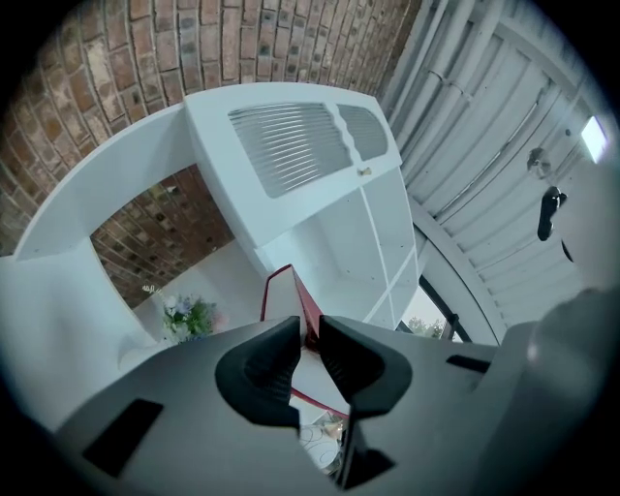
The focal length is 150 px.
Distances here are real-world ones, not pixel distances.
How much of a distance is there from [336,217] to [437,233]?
1496 millimetres

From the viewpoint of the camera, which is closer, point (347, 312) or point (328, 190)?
point (328, 190)

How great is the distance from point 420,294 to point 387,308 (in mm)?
1464

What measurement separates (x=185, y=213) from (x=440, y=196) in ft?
6.942

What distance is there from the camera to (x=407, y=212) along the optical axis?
24.61 inches

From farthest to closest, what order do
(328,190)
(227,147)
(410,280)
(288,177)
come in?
1. (410,280)
2. (328,190)
3. (288,177)
4. (227,147)

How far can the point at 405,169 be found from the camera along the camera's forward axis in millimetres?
1011

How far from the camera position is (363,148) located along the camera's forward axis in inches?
15.15

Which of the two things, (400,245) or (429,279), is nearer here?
(400,245)

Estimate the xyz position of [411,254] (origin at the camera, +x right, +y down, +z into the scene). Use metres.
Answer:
(0.511, 0.040, 0.658)

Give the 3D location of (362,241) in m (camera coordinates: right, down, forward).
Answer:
(0.189, -0.017, 0.513)

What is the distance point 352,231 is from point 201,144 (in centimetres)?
49.0

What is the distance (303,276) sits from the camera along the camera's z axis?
622 mm

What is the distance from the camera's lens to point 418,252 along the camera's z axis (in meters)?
1.281

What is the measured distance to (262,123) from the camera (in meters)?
0.229

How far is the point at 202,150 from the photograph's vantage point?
0.596 ft

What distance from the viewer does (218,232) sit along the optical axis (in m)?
0.827

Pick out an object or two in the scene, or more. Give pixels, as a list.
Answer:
- book (279, 295)
